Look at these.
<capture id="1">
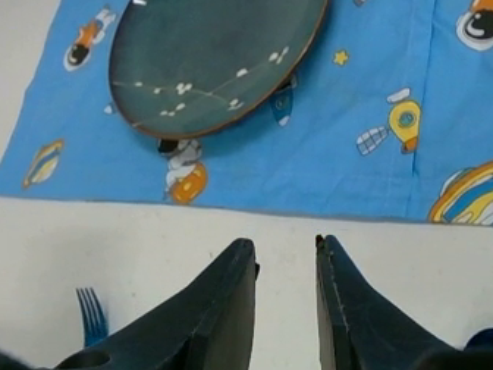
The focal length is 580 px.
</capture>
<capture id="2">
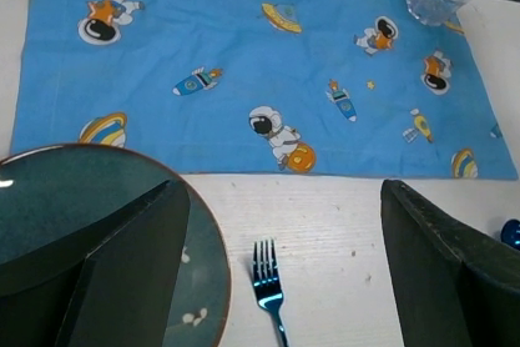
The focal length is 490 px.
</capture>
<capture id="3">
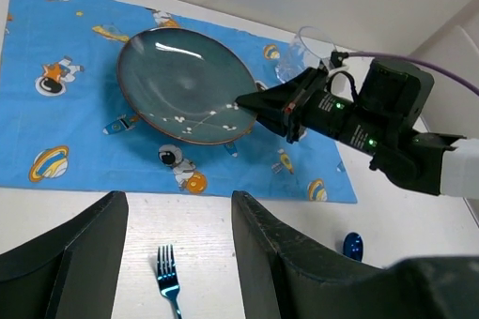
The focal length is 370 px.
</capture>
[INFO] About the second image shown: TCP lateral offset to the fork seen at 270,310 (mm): left by 19
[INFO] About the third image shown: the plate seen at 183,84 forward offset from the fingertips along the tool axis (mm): 351
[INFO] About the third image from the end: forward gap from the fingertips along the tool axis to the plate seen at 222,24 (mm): 325
